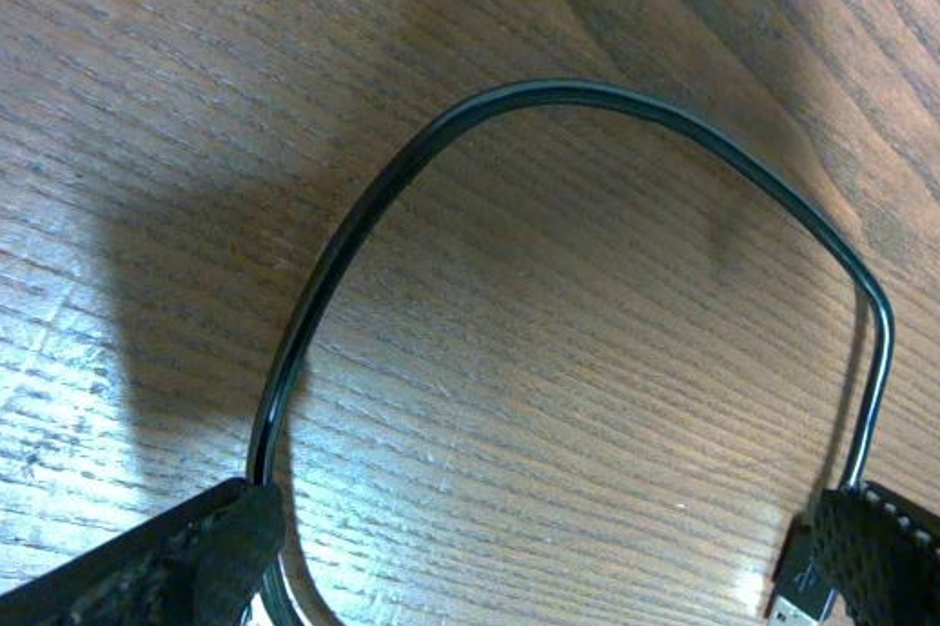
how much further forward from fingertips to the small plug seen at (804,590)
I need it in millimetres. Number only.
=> 42
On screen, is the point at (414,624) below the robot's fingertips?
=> yes
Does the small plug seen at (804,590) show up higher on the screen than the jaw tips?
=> no
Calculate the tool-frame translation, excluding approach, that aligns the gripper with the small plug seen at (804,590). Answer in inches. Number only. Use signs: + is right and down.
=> [+2.8, +2.8]
